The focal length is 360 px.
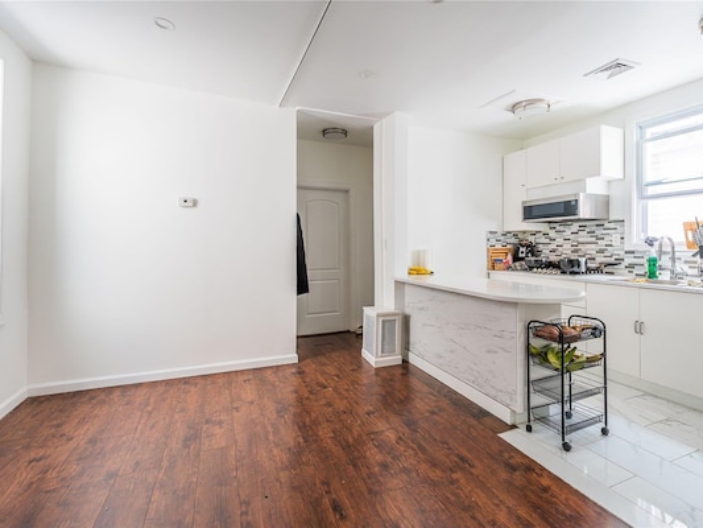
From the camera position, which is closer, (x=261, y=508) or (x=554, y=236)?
(x=261, y=508)

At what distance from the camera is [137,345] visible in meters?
3.29

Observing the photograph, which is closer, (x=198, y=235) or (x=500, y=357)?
(x=500, y=357)

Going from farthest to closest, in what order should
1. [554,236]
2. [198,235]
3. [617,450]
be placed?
1. [554,236]
2. [198,235]
3. [617,450]

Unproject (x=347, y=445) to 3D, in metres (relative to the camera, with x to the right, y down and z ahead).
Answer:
(-0.02, 1.10, 2.19)

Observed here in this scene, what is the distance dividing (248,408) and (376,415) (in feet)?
3.17

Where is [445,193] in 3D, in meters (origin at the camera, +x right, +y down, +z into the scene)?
(1.17, -0.88, 4.45)

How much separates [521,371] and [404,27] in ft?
7.85

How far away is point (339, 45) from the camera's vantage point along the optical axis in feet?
8.53

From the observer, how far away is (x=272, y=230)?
3.70 metres

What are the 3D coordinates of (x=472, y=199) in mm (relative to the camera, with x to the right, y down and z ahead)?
(1567, -824, 4592)

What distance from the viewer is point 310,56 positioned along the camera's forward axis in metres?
2.76

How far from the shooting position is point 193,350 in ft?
11.4

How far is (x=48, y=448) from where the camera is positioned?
7.44ft

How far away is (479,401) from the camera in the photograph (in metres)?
2.68

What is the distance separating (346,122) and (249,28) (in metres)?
1.83

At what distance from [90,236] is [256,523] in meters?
2.71

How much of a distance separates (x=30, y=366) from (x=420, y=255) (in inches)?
143

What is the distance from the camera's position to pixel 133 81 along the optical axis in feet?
10.6

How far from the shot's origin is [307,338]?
4921mm

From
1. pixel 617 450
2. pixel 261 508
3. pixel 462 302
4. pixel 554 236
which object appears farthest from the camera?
pixel 554 236

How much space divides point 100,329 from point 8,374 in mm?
616

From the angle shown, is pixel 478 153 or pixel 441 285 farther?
pixel 478 153
